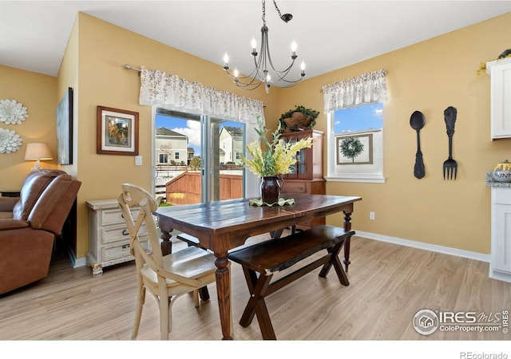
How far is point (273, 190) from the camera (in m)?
1.881
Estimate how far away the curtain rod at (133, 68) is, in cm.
275.4
